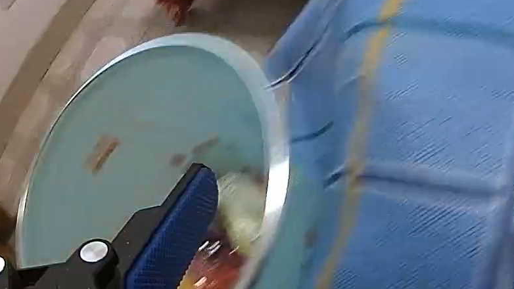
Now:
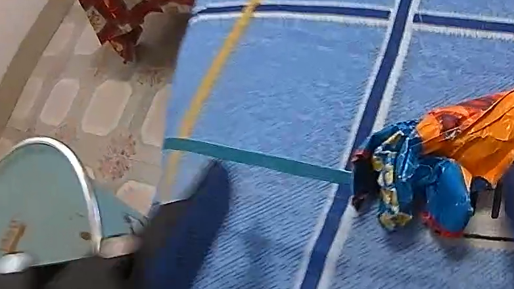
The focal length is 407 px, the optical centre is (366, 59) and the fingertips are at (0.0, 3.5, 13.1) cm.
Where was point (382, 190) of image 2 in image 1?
out of view
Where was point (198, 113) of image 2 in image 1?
out of view
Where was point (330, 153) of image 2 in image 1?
out of view
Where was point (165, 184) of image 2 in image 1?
[373, 54]
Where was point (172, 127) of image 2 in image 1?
[368, 13]
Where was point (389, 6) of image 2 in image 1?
out of view
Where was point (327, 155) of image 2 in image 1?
out of view
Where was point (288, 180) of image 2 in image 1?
[496, 41]
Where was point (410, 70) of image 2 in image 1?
out of view
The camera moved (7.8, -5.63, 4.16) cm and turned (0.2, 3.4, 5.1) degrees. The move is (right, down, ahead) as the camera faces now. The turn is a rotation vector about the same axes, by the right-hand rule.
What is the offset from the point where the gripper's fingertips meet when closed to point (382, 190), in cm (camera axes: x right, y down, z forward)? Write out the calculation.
In image 1: out of view, so can't triangulate
Estimated depth ≈ 11.7 cm
Right of the camera = (x - centre x) · depth / focal length = (382 - 366) · 11.7 / 407 = 0.5 cm
Down from the camera = (y - centre y) · depth / focal length = (190 - 59) · 11.7 / 407 = 3.8 cm
From the fingertips = (right, down, depth) - fingertips = (0.5, 3.8, 11.7) - (0.0, 3.5, 13.1) = (0.5, 0.3, -1.4) cm
Would the fingertips close on that exact spot? yes
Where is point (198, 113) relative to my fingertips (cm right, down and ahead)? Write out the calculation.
In image 1: out of view, so can't triangulate
Estimated depth ≈ 17.3 cm
Right of the camera ≈ -7.6 cm
Down from the camera ≈ 2.5 cm
From the fingertips = (right, down, depth) - fingertips = (-7.6, 2.5, 17.3) - (0.0, 3.5, 13.1) = (-7.6, -1.0, 4.2) cm
Would the fingertips close on that exact spot? no
